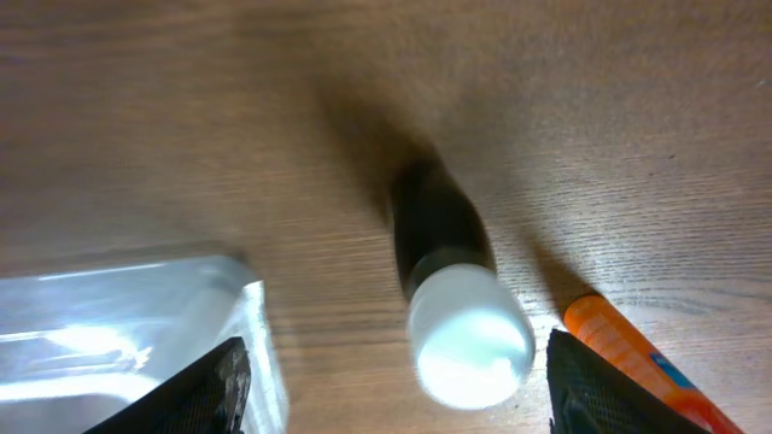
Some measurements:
When painting this scene from back to front, would the white cap at column 471, row 332 be painted after the orange tube?
Answer:
Yes.
Sliding the orange tube toward the white cap at column 471, row 332? Push it left or right, as the camera sees it?
Answer:
Left.
Would the left-right distance between the orange tube and the white cap at column 471, row 332 start shrinking if the orange tube rolled toward the left of the picture?
Answer:
Yes.
